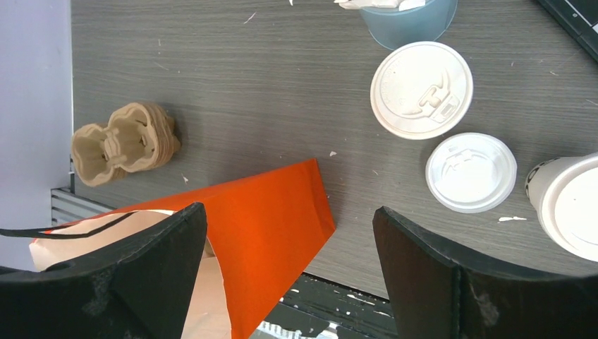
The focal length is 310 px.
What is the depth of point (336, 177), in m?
0.441
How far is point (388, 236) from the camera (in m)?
0.123
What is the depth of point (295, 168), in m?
0.384
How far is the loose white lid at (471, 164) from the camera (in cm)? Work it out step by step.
Actual span ≈ 9.3 cm
Edge pixels: (471, 133), (471, 212)
Span in pixels = 212 - 133 = 79 px
Distance = focal length × actual span / span in pixels = 310 × 9.3 / 79 = 36.5 cm
